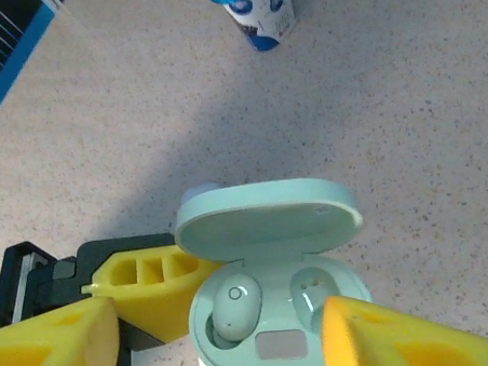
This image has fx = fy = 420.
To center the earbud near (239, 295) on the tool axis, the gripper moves 7 millimeters right and 27 millimeters down.
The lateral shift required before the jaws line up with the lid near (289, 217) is 23 millimeters right.
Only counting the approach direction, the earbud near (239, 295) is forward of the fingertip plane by 36 millimeters.
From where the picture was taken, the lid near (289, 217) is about 138 millimeters away.
